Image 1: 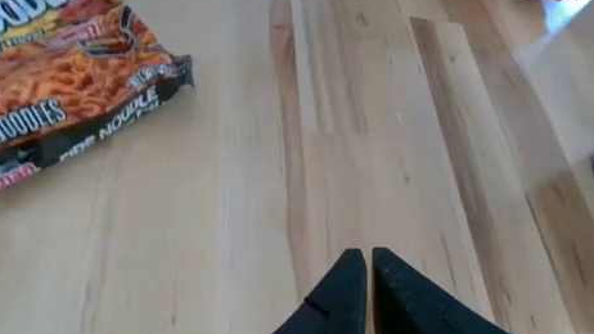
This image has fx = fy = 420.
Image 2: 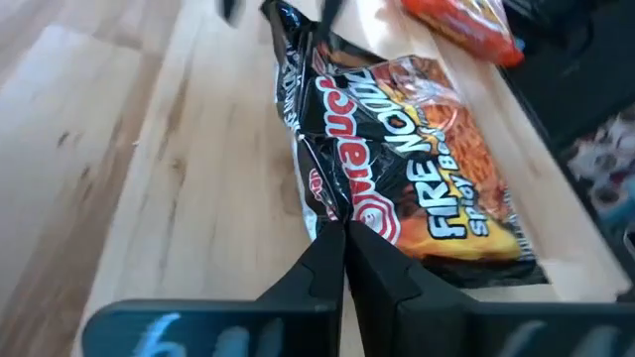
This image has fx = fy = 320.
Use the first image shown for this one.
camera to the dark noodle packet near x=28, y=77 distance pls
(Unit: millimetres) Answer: 179 mm
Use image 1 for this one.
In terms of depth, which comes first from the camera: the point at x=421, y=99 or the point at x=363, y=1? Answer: the point at x=421, y=99
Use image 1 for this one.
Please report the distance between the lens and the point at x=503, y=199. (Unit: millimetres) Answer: 232 mm
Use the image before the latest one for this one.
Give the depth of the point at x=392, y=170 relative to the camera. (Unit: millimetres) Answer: 229 mm
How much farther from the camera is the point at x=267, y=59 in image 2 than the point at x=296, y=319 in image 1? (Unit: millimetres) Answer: 118 mm
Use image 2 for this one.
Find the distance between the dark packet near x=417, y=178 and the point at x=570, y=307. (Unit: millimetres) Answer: 97 mm
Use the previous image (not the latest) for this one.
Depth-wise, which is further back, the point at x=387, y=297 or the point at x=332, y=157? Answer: the point at x=332, y=157
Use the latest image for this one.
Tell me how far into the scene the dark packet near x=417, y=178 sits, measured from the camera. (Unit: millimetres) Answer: 131 mm
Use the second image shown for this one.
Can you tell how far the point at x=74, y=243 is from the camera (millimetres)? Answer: 94 mm
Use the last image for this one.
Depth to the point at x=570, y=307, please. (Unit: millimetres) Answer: 36 mm
